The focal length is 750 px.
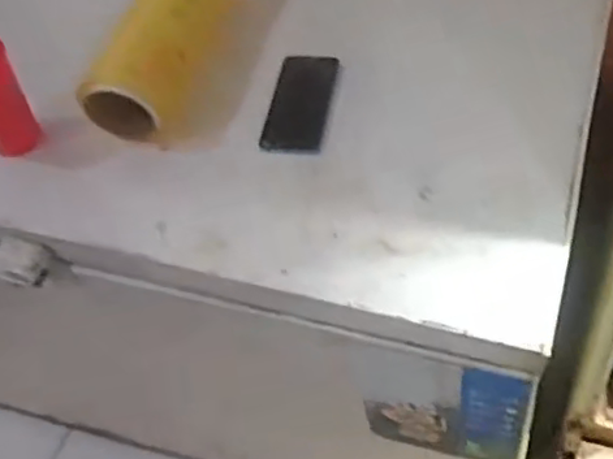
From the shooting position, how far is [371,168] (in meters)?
0.88

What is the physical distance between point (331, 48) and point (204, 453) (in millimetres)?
871

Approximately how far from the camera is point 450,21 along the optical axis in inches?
37.68

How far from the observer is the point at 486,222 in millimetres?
805

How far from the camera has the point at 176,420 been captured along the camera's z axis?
59.98 inches

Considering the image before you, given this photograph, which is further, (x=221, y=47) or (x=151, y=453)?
(x=151, y=453)

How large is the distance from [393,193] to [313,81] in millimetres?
196

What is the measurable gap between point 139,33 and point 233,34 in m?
0.11

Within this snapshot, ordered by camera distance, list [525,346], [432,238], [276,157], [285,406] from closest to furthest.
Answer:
[525,346]
[432,238]
[276,157]
[285,406]

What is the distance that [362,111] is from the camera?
91.8 centimetres

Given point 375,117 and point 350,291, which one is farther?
point 375,117

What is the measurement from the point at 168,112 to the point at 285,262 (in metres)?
0.23

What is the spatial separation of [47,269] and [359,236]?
354mm

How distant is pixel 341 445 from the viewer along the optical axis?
4.878ft

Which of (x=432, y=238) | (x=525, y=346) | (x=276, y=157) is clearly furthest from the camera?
(x=276, y=157)

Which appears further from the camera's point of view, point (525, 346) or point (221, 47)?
point (221, 47)

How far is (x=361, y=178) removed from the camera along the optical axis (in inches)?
34.39

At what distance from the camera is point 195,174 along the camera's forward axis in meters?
0.89

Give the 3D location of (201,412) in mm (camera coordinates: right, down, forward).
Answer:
(-192, 346, 1518)

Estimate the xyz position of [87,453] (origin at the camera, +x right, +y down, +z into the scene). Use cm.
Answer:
(-39.6, 41.3, 153.1)

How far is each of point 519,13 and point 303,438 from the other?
35.81 inches

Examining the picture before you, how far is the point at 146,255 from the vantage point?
847 millimetres

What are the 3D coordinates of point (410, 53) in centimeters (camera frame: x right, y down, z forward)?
(13.3, -22.5, 94.6)
